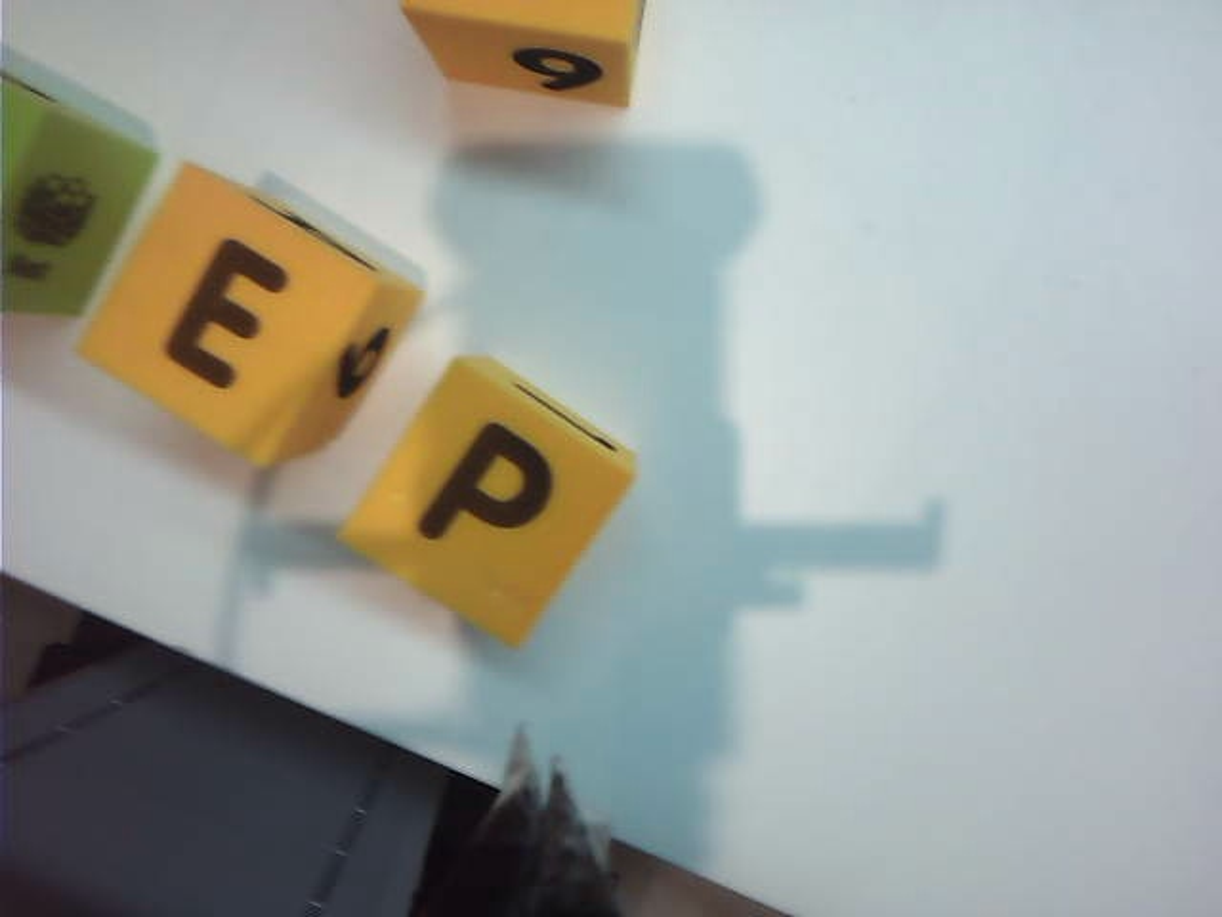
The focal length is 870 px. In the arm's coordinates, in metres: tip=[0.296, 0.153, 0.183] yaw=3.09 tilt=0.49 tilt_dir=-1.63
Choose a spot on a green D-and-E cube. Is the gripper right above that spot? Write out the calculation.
Green D-and-E cube: pixel (73, 172)
Where the gripper would land: (597, 549)
Error right in the image ≈ -0.126 m
Error up in the image ≈ 0.096 m
Image right, in the arm's axes = (cos(yaw), sin(yaw)) = (cos(3.09), sin(3.09)) = (-0.999, 0.052)
Image up, in the arm's axes = (-sin(yaw), cos(yaw)) = (-0.052, -0.999)
Move = error right * image right + error up * image up = -0.126 * (-0.999, 0.052) + 0.096 * (-0.052, -0.999) = (0.121, -0.102) m
New position = tip + move = (0.296, 0.153) + (0.121, -0.102) = (0.417, 0.051) m
Distance to move = sqrt(0.121^2 + (-0.102)^2) = 0.158 m
Lined up (within 0.02 m)? 0.158 >= 0.02, so no
